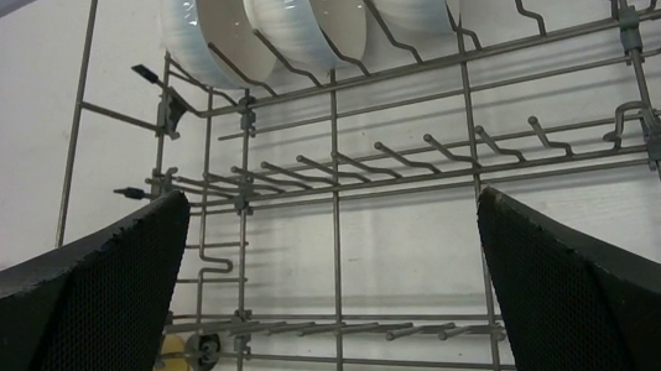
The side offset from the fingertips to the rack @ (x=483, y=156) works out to 0.11 metres right.
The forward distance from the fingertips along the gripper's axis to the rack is 0.13 metres.
